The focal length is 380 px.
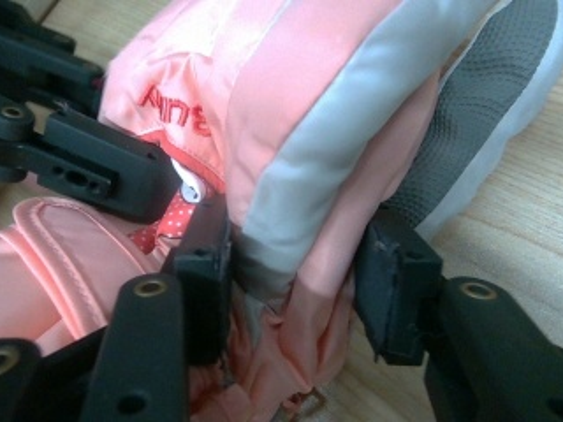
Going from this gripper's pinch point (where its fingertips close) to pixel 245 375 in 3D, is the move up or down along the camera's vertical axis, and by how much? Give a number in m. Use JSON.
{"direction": "down", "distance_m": 0.031}

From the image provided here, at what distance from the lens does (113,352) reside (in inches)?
1.99

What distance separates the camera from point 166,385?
0.046 m

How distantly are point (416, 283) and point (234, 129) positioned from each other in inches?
1.81

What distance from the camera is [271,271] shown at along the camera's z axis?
85mm

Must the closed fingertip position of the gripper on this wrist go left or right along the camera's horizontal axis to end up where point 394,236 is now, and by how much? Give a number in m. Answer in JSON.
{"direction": "right", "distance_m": 0.023}

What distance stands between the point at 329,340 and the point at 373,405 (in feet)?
0.136

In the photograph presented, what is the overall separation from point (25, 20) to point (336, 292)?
0.139m

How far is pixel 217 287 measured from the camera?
7.1cm

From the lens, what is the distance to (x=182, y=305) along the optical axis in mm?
61

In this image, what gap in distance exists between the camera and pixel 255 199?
7.8 centimetres

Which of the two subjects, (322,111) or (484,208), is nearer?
(322,111)

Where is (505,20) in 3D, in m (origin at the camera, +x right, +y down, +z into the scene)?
(0.065, -0.055, 0.115)

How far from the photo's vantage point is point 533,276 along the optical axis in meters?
0.119

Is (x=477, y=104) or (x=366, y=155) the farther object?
(x=477, y=104)

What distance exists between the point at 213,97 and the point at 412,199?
60 millimetres

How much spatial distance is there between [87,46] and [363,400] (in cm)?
21.3

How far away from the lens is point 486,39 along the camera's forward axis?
0.381 feet

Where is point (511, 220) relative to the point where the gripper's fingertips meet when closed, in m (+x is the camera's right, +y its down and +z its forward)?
(0.072, -0.003, 0.013)

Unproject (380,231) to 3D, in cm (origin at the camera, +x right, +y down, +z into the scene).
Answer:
(2.1, 0.4, 8.2)

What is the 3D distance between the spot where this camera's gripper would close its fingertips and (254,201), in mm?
36

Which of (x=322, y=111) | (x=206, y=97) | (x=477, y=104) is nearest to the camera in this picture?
(x=322, y=111)

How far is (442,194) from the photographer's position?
109 mm

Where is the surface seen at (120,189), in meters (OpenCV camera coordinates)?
(-0.039, -0.005, 0.089)

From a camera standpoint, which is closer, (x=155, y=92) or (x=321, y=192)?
(x=321, y=192)

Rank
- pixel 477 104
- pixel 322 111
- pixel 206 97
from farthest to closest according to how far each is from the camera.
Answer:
pixel 477 104, pixel 206 97, pixel 322 111
